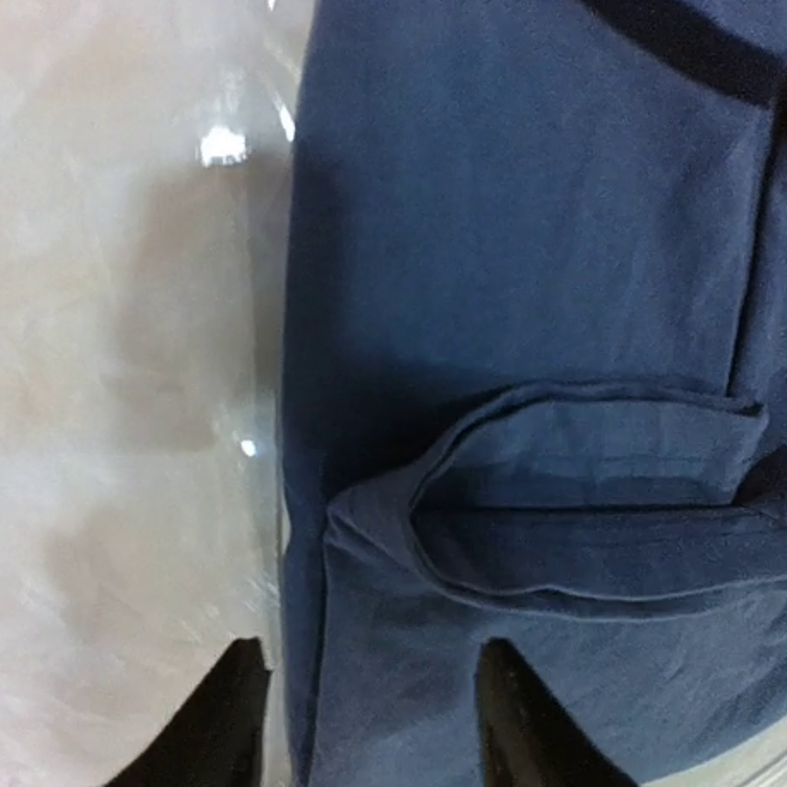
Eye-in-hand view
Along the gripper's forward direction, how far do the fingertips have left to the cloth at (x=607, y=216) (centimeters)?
7.1 cm
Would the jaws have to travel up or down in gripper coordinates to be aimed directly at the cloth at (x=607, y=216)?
up
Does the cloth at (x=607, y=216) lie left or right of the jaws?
right
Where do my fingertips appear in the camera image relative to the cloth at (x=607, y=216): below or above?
below
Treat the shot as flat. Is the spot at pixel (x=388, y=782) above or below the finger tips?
below
